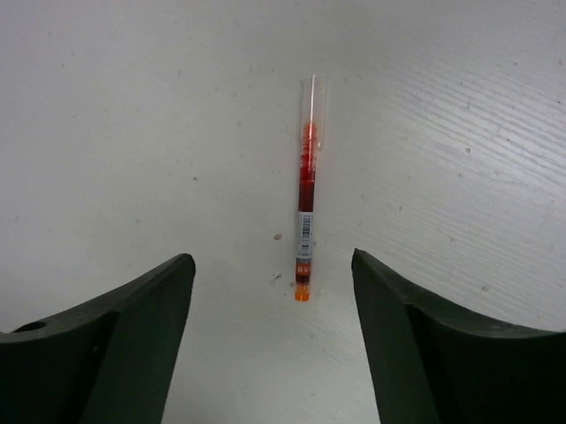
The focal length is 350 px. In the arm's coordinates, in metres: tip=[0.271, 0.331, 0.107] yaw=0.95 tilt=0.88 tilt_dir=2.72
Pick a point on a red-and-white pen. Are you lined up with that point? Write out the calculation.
Red-and-white pen: at (307, 208)
Spot straight below the gripper: (303, 242)
Error right in the image ~ 0.002 m
Error up in the image ~ 0.021 m
Image right, in the arm's axes = (cos(yaw), sin(yaw)) = (cos(0.95), sin(0.95)) = (0.582, 0.813)
Image up, in the arm's axes = (-sin(yaw), cos(yaw)) = (-0.813, 0.582)
Move = error right * image right + error up * image up = 0.002 * (0.582, 0.813) + 0.021 * (-0.813, 0.582) = (-0.016, 0.014) m
Goal = tip + move = (0.271, 0.331) + (-0.016, 0.014) = (0.255, 0.345) m
Length of the move = sqrt((-0.016)**2 + 0.014**2) = 0.021 m
Lined up (within 0.02 m)? 0.021 >= 0.02, so no
